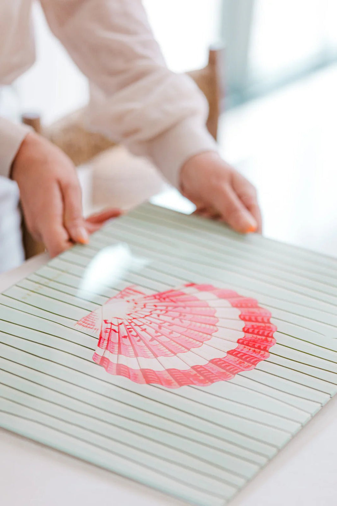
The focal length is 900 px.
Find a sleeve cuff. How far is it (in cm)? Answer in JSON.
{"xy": [180, 147], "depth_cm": 129.1}
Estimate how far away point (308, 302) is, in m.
1.032
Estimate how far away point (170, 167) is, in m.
1.310
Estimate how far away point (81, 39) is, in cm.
131.8
